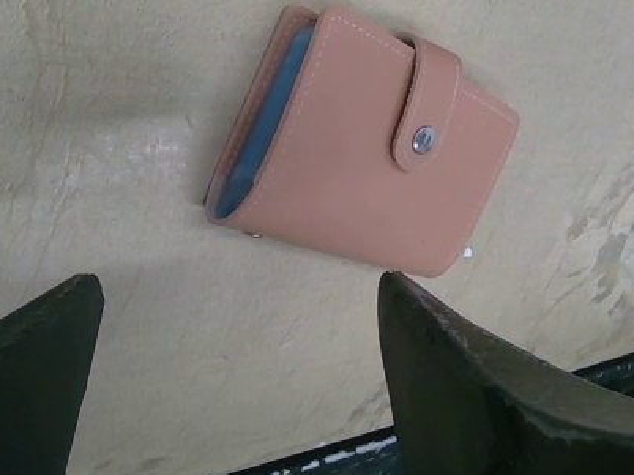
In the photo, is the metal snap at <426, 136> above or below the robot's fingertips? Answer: Above
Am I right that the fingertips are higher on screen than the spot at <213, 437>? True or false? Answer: True
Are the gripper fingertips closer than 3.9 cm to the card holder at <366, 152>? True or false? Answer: False
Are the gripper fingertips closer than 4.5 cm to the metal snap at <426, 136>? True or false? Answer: False
